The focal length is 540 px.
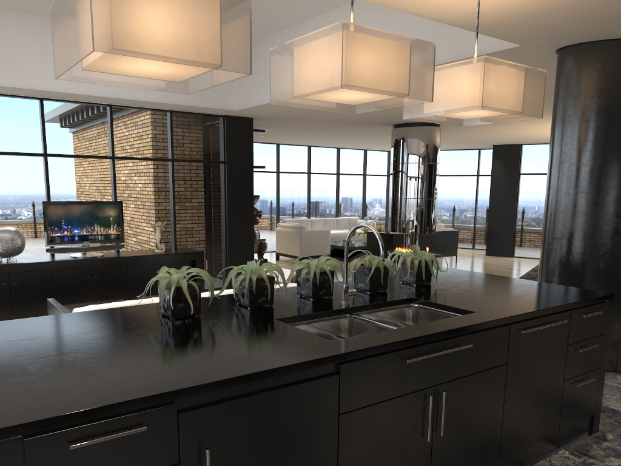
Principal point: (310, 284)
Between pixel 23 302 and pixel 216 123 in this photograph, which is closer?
pixel 23 302

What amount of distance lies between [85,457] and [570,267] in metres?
3.93

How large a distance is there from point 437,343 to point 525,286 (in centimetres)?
136

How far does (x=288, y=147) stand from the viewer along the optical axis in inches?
542

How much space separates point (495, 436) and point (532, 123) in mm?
7664

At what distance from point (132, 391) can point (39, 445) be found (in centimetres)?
27

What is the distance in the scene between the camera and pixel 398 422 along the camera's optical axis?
2.14 m

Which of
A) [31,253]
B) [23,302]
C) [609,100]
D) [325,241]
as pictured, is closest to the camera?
[609,100]

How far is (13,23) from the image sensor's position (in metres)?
6.00

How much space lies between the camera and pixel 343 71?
2.14 m

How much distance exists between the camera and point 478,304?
2.74m

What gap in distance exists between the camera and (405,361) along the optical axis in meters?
2.11

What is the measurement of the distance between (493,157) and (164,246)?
9.01 m

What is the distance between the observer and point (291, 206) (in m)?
14.1

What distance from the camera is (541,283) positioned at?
3.40 meters

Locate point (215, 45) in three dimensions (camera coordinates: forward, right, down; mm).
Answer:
(1814, -322, -810)

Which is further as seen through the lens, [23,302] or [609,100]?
[23,302]

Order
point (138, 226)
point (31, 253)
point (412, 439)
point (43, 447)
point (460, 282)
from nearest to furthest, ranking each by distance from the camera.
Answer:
point (43, 447)
point (412, 439)
point (460, 282)
point (31, 253)
point (138, 226)

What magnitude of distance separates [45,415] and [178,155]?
714cm

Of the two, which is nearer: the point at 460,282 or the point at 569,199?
the point at 460,282

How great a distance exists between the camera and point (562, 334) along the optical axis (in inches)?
110

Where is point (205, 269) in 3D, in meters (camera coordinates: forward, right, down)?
(8.55, -1.67, -0.24)

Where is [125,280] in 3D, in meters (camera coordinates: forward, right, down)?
(7.12, -2.46, -0.05)
